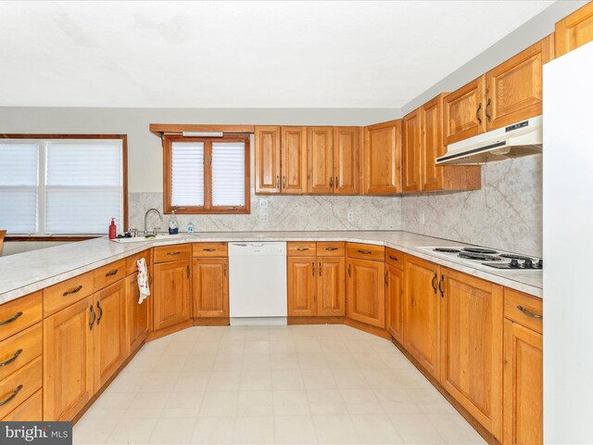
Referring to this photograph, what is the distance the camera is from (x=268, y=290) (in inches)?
141

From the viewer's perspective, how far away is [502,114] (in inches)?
78.7

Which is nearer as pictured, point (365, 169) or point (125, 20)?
point (125, 20)

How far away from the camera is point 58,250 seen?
2.42 m

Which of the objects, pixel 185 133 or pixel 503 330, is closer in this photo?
pixel 503 330

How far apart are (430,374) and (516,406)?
2.80 ft

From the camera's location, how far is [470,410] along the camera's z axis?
1.86m

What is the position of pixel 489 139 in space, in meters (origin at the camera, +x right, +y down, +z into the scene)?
(1.09, -0.47, 1.93)

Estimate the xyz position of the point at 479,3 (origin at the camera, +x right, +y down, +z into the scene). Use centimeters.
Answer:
(108, -129, 200)

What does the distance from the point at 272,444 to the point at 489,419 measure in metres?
1.11

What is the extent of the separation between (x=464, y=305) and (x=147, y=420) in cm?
194

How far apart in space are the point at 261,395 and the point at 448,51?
2.87 m

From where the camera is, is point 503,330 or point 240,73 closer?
point 503,330

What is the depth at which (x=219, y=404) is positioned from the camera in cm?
213

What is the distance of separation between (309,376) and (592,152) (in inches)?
83.9

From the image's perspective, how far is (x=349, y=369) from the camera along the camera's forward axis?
8.53 feet

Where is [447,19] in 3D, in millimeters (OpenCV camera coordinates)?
(970, -1297, 2180)

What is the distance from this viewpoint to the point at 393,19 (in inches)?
84.9

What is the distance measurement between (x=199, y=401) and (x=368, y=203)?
292 cm

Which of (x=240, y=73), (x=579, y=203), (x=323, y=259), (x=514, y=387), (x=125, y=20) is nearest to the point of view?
(x=579, y=203)

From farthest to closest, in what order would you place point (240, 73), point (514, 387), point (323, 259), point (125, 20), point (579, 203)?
point (323, 259), point (240, 73), point (125, 20), point (514, 387), point (579, 203)

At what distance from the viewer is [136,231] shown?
12.3 ft

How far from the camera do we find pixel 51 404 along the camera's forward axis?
64.1 inches
